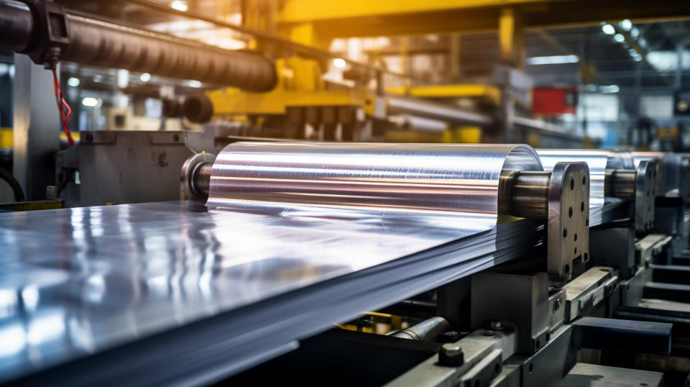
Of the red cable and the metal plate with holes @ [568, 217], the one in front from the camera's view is the metal plate with holes.
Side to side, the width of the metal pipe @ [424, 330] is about 0.06 metres.
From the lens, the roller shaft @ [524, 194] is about 2.93 metres away.
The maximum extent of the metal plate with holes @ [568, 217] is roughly 0.35 metres.
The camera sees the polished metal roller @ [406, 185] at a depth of 3.13 metres.
